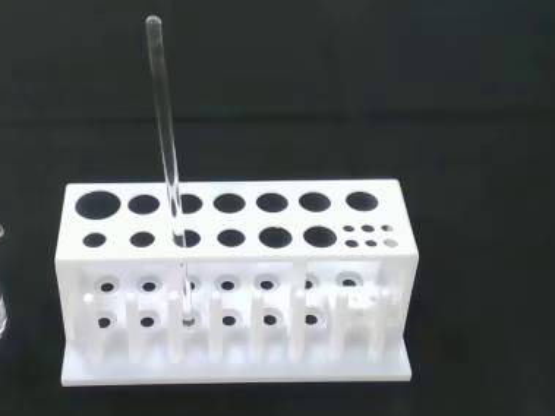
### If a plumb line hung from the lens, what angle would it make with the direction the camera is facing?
~46 degrees

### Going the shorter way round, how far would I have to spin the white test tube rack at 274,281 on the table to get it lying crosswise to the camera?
~3 degrees

